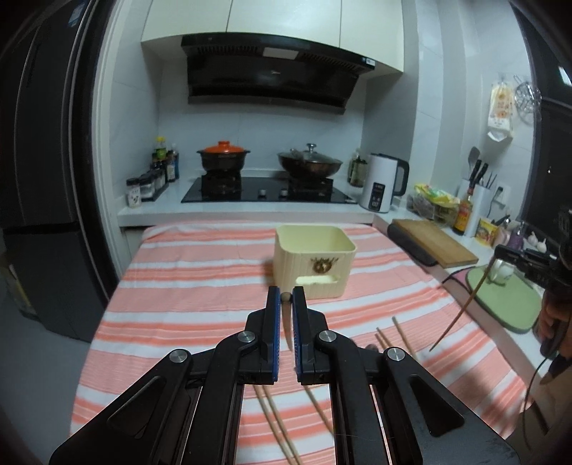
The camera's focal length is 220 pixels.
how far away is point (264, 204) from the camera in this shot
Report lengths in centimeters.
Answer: 82.8 cm
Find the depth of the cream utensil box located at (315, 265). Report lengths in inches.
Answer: 16.8 in
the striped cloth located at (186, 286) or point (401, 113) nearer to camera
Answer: the striped cloth located at (186, 286)
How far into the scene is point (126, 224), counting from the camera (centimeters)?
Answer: 66.5 cm
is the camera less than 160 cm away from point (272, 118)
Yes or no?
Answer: yes
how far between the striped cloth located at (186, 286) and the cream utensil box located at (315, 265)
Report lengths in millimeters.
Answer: 292 mm
